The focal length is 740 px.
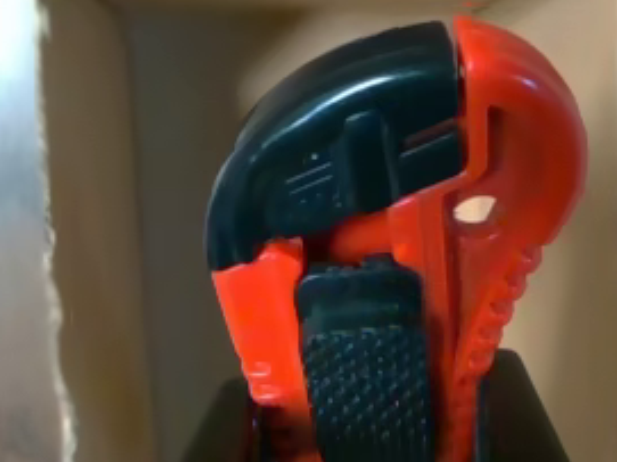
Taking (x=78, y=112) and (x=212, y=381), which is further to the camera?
(x=212, y=381)

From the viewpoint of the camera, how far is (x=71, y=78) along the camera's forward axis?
0.186 metres

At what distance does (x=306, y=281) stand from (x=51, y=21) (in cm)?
11.5

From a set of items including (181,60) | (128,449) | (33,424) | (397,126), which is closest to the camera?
(397,126)

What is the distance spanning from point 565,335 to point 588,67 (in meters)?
0.085

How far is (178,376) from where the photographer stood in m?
0.278

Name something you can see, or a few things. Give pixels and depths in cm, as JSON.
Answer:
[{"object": "box", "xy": [101, 276], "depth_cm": 21.1}]

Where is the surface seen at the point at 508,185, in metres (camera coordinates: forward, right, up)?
(0.080, 0.022, 0.005)

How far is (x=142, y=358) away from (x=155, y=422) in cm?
2.8

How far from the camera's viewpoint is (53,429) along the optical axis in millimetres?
281

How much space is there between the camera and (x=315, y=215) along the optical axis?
0.080m

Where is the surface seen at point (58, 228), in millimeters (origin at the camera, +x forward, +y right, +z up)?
(174, -57, 1)

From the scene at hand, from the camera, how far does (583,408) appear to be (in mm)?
216

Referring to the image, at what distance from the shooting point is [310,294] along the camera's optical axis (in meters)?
0.082

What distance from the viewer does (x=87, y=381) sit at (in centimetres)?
19.3

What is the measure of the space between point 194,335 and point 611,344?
0.475 feet

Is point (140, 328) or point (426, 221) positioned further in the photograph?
point (140, 328)

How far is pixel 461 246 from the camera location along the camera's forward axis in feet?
0.271
